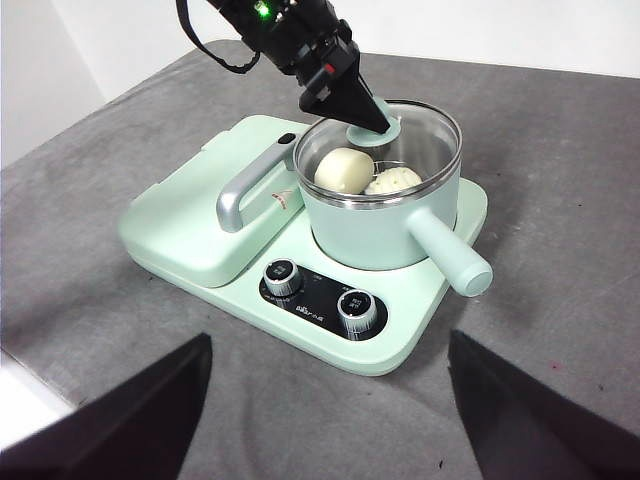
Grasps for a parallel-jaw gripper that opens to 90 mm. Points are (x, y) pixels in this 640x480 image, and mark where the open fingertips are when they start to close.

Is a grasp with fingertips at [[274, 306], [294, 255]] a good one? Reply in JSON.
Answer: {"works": false, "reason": "blocked"}

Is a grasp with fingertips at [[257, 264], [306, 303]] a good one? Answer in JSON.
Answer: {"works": true}

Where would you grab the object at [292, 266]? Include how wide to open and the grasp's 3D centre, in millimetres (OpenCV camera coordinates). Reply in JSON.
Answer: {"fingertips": [[262, 294], [302, 267]], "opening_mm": 47, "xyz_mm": [-44, 41, 434]}

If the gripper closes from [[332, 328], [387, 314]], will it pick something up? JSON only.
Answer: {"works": true}

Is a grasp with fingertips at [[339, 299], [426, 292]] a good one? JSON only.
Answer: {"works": false, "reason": "blocked"}

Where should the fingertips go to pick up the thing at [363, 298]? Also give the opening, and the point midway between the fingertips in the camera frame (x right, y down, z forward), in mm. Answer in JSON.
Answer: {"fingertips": [[328, 320], [388, 309]], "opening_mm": 53, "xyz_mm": [26, 67, 392]}

